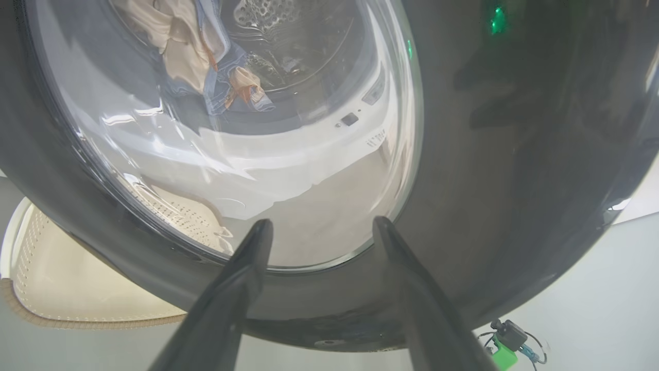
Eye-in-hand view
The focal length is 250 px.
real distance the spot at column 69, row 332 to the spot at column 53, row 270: 10 cm.
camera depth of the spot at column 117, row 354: 40 cm.
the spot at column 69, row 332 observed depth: 37 cm.
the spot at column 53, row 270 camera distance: 38 cm.
